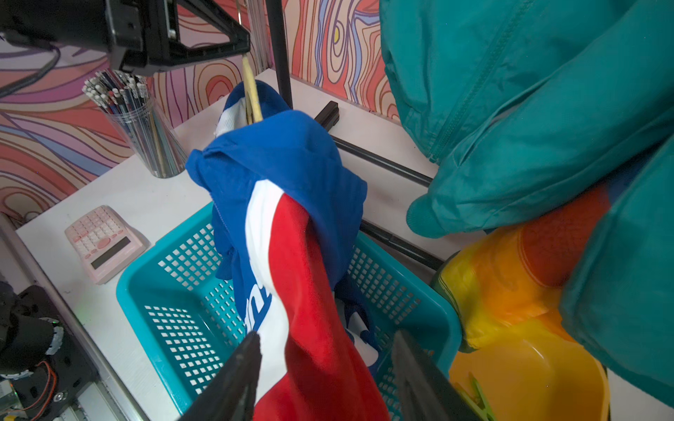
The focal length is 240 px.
**Where, right or left, would the green clothespin at <484, 401> be in a left-right mirrored copy of the picture?
a. right b. left**
b

**Pushed sideways the long way to the frame's border, which border does the green clothespin at <484, 401> hit, left or right?
a. right b. left**
b

**Measuring sideways from the yellow bin at <528, 383>, which edge of the frame, left or right, could a ruler reach only in the longest distance?
a. right b. left**
b

